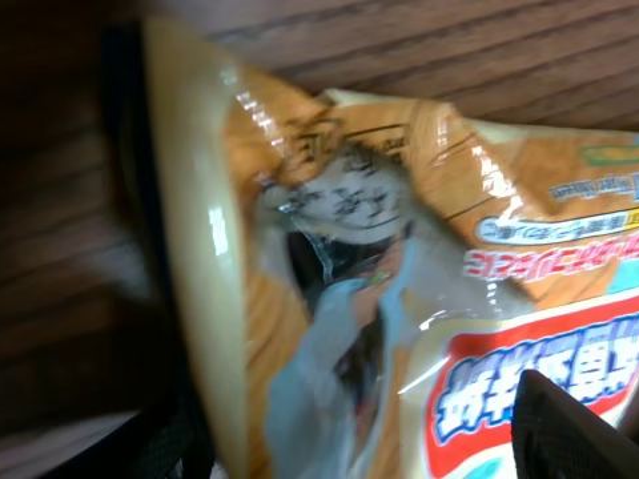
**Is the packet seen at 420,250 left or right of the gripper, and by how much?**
It comes to 0.5 inches right.

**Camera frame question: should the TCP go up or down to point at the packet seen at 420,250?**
Go up to aim at the packet seen at 420,250.

